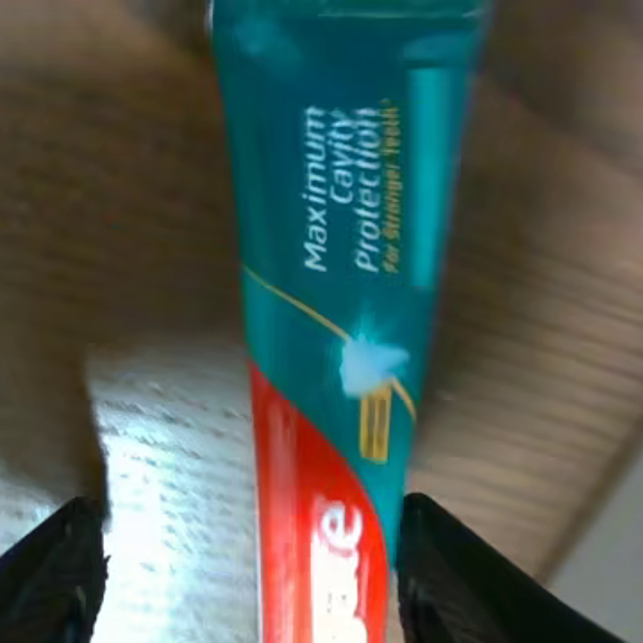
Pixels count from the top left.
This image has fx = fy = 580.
Relative to where the gripper currently aims, the toothpaste tube seen at column 345, row 70 lies 1 inch to the right and 3 inches up.
The camera is separated from the toothpaste tube seen at column 345, row 70 by 3 inches.
